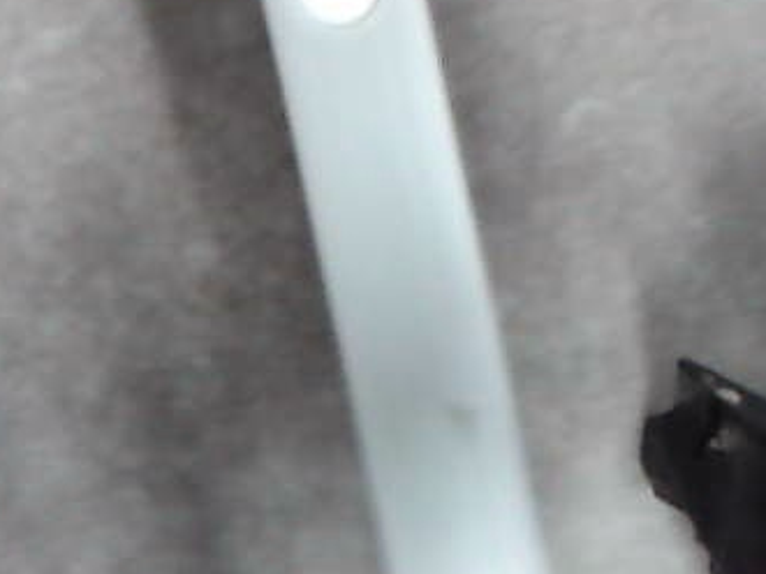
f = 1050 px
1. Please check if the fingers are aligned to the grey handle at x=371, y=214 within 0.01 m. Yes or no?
no
